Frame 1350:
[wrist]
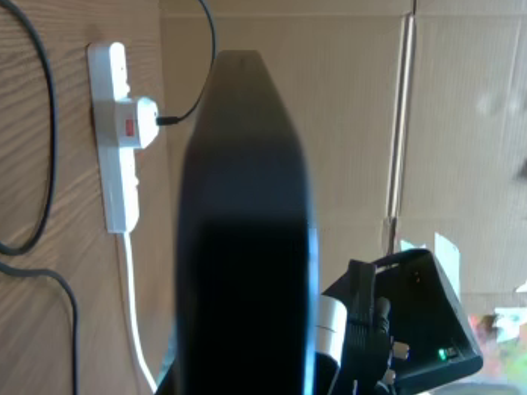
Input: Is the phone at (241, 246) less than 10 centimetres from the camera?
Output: Yep.
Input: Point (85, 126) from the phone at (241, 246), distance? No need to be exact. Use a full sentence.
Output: The actual distance between point (85, 126) and the phone at (241, 246) is close to 46 centimetres.
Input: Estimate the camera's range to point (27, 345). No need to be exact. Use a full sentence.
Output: The image puts point (27, 345) at a depth of 35 centimetres.
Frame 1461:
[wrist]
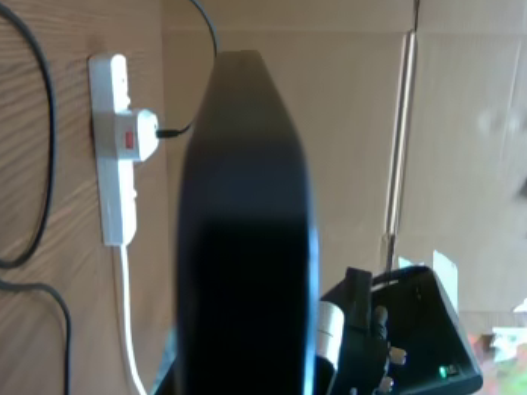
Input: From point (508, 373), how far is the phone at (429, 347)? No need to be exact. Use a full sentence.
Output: Point (508, 373) and the phone at (429, 347) are 100 centimetres apart.
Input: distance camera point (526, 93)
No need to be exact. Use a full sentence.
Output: From the viewpoint of this photo, point (526, 93) is 91 centimetres away.
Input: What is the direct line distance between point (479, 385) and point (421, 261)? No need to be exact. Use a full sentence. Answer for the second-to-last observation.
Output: From point (479, 385) to point (421, 261) it is 103 centimetres.
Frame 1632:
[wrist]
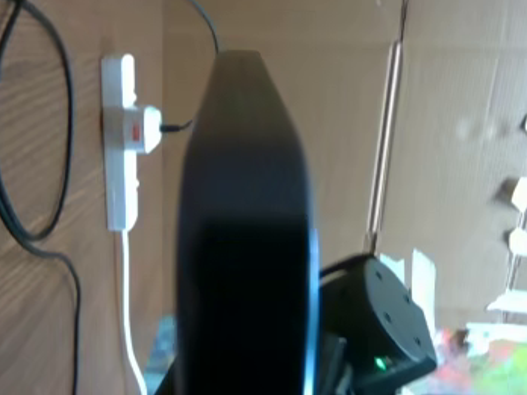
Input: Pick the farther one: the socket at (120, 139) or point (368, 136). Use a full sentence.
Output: Of the socket at (120, 139) and point (368, 136), the one sitting further away is point (368, 136).
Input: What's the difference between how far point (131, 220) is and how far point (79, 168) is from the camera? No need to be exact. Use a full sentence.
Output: The camera's distance to point (131, 220) is greater than its distance to point (79, 168) by 13 centimetres.
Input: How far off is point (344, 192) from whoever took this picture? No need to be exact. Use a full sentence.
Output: In this image, the depth of point (344, 192) is roughly 101 centimetres.
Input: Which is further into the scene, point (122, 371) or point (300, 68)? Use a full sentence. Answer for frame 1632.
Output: Between point (122, 371) and point (300, 68), the more distant from the lens is point (300, 68).
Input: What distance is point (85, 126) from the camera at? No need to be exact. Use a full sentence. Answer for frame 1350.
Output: The range from the camera to point (85, 126) is 48 centimetres.
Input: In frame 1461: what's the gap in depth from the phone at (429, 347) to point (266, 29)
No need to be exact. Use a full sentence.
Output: Along the viewing axis, point (266, 29) lies beyond the phone at (429, 347) by 61 centimetres.
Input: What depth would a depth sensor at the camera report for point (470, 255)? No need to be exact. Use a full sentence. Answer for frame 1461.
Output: Point (470, 255) is at a depth of 100 centimetres.
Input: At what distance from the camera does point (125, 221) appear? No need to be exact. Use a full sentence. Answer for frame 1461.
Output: Looking through the camera, point (125, 221) is about 54 centimetres away.
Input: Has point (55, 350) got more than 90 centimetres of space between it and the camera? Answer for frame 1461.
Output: Nope.
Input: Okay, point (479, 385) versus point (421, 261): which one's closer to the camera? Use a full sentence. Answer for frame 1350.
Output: Between point (421, 261) and point (479, 385), the nearer to the camera turns out to be point (421, 261).
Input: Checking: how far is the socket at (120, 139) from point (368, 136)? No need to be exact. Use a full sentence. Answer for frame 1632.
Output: Between the socket at (120, 139) and point (368, 136), the distance is 57 centimetres.
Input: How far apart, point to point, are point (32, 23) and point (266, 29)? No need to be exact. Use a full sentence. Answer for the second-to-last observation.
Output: The segment joining point (32, 23) and point (266, 29) has a length of 56 centimetres.
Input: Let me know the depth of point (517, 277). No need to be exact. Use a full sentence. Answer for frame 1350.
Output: Point (517, 277) sits 104 centimetres from the camera.
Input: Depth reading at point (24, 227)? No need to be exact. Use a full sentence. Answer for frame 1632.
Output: Looking through the camera, point (24, 227) is about 36 centimetres away.
